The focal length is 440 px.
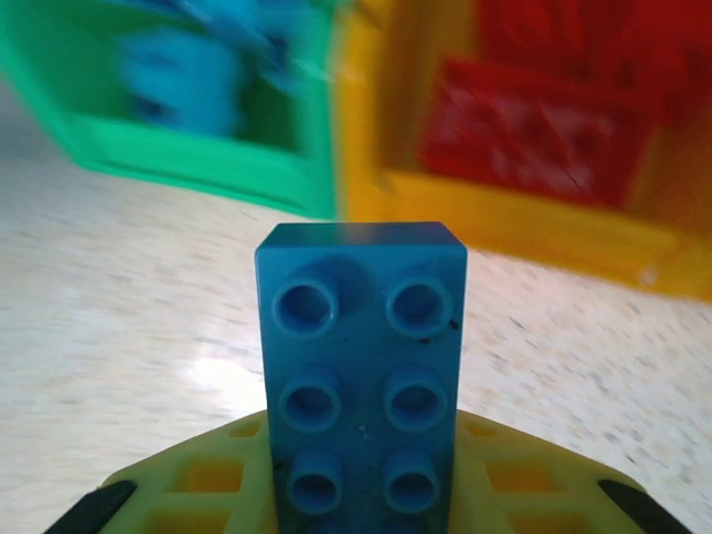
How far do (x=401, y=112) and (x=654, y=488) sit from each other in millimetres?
183

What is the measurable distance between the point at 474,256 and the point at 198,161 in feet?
0.390

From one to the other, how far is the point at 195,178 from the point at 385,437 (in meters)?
0.143

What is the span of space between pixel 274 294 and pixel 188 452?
0.101 ft

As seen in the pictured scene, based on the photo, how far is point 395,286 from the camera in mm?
63

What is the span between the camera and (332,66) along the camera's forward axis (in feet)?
0.368

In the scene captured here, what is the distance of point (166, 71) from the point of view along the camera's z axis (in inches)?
6.43

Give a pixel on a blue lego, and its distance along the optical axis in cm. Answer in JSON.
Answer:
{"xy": [362, 367], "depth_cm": 6.8}

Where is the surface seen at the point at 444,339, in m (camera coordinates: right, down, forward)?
(0.013, 0.011, 0.067)

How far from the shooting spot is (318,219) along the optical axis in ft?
0.561

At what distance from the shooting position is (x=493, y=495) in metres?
0.059

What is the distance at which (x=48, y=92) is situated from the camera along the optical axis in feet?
0.531

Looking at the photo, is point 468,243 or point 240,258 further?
point 240,258

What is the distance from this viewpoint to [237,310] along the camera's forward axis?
8.24 inches

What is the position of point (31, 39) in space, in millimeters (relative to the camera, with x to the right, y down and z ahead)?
(-116, -82, 153)

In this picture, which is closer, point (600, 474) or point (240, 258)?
point (600, 474)

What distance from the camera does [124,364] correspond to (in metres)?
0.225

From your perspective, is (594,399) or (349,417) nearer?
(349,417)
